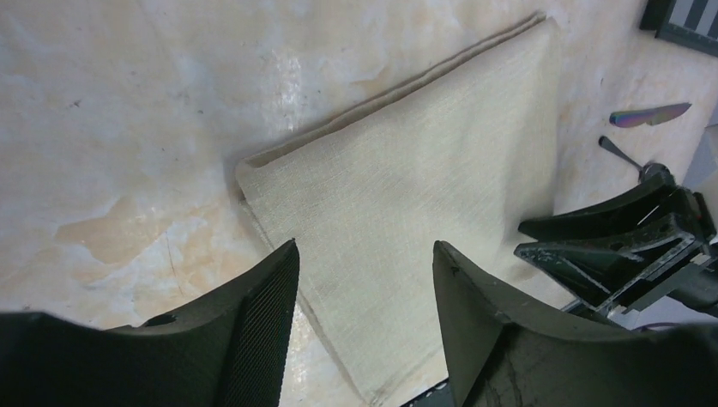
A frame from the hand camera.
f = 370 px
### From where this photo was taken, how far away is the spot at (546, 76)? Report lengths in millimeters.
about 295 mm

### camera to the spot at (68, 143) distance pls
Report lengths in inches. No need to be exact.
about 6 in

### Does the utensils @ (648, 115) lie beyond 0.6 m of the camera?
no

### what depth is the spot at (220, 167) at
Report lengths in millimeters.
about 181 mm

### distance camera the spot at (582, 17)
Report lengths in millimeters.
about 293 mm

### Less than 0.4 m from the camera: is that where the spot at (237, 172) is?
yes

